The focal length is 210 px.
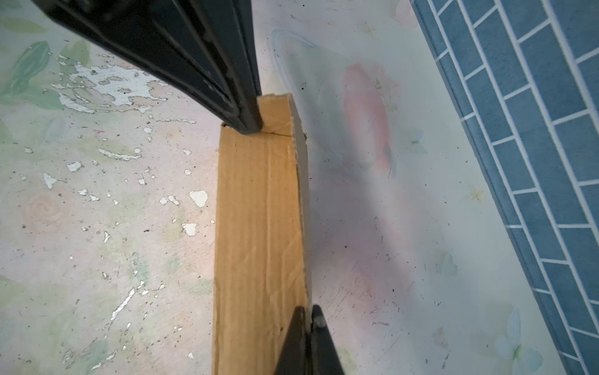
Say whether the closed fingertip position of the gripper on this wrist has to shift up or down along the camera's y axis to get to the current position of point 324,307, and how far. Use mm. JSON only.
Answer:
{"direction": "down", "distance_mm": 86}

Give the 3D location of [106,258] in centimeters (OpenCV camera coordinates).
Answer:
(-21.0, 6.2, 22.3)

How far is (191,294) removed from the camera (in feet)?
0.79

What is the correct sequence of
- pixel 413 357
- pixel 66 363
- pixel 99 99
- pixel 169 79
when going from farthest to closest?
pixel 413 357
pixel 99 99
pixel 66 363
pixel 169 79

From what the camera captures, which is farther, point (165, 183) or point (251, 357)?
point (165, 183)

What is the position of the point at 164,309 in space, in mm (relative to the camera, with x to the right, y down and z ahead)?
(-154, 116, 231)

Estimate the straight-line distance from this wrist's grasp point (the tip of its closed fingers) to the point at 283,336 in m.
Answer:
0.01

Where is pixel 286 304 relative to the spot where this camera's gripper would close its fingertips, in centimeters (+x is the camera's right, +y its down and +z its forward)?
(-0.7, -0.4, 0.3)

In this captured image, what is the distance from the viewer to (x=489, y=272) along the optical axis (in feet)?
1.20

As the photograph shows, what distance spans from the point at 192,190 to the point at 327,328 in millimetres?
233

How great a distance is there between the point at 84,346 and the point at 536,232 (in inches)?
26.17

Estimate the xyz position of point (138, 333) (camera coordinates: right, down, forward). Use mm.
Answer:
(-175, 135, 222)

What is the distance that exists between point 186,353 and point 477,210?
0.48 meters

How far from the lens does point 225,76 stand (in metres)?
0.08

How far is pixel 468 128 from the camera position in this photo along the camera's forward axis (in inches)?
16.67

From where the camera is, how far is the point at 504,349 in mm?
353

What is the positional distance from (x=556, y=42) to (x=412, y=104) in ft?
0.59

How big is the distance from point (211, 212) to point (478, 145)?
0.50 metres

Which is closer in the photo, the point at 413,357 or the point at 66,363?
the point at 66,363

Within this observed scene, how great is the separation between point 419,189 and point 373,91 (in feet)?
0.56

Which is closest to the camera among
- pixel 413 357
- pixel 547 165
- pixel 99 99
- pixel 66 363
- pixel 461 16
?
pixel 66 363

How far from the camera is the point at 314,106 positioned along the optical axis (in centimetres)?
31.6

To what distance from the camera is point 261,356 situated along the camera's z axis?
9.3cm

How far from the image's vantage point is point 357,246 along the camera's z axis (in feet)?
1.00

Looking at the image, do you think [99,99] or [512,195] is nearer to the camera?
[99,99]

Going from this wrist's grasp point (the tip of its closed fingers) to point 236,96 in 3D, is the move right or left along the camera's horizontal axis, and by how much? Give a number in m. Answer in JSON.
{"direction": "left", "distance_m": 0.029}

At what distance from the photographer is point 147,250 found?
0.766ft
